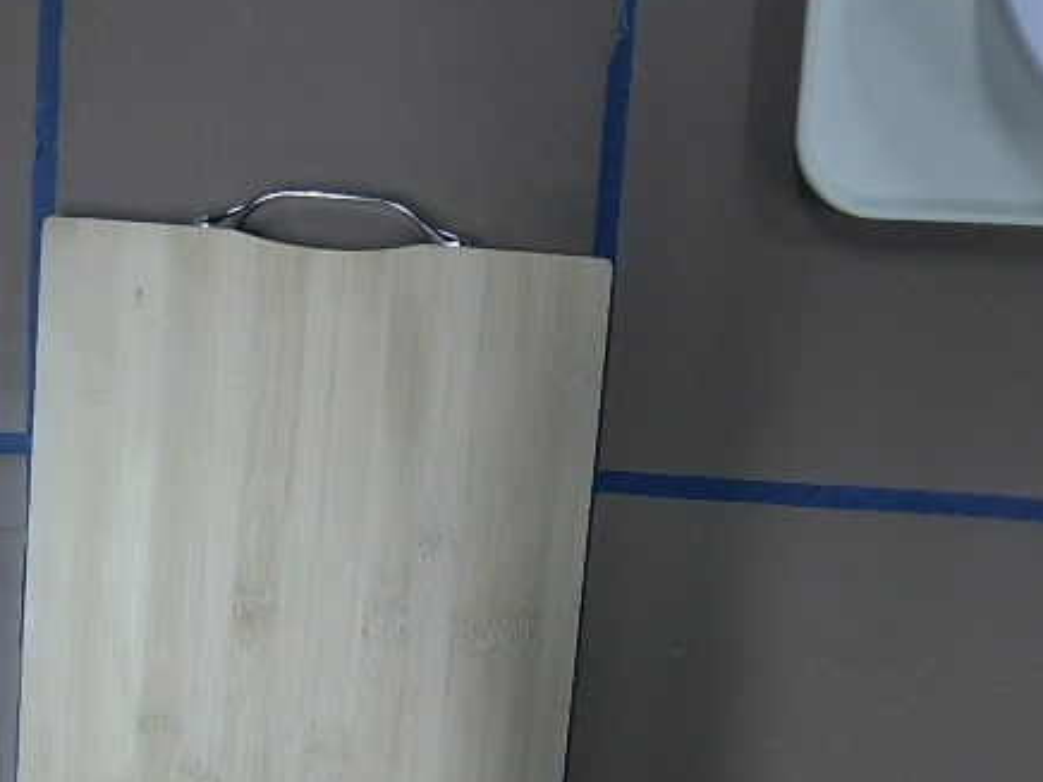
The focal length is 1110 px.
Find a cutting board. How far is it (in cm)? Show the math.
Position in the image: (314, 462)
Endpoints: (26, 587), (575, 633)
Span in pixels = √((575 − 26)² + (633 − 587)²) = 551 px
Physical span ≈ 24.3 cm
Depth = focal length × physical span ÷ span in pixels = 1110 × 24.3 ÷ 551 = 49.0 cm
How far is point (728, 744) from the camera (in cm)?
49.4
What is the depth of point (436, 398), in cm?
47.6
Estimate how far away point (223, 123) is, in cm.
47.5
